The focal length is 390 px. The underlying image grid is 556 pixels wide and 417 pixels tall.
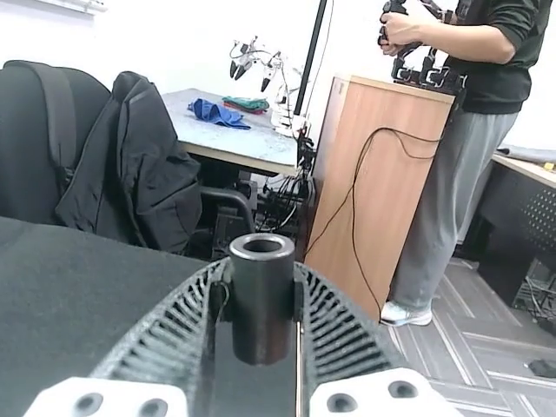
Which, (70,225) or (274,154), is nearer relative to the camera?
(70,225)

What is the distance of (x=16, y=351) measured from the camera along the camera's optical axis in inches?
11.17

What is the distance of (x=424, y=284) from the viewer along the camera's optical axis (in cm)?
133.9

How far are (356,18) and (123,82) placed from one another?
125.4 cm

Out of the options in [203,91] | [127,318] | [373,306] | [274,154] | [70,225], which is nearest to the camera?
[127,318]

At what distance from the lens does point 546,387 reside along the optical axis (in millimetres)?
1248

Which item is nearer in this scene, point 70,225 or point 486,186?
point 70,225

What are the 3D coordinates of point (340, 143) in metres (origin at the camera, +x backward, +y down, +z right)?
(-1.069, -0.160, 0.184)

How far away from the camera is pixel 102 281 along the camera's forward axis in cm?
37.8

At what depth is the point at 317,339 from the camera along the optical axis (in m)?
0.095

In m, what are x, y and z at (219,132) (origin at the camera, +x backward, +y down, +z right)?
(-1.033, -0.184, -0.141)

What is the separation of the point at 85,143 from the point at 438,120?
844mm

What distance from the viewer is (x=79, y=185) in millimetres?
660

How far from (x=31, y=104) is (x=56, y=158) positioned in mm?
85

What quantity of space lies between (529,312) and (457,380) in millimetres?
729

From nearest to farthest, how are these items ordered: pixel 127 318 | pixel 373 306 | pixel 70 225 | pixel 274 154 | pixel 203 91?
pixel 127 318
pixel 70 225
pixel 274 154
pixel 373 306
pixel 203 91

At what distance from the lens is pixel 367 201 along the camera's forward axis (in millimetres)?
1123

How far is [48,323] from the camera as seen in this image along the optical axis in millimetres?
315

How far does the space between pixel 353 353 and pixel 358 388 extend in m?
0.014

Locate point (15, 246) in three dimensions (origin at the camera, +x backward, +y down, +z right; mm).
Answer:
(-401, 44, -261)

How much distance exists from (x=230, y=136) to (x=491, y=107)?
70.3 centimetres

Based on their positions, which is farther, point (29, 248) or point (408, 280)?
point (408, 280)

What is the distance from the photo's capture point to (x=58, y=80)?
619 millimetres
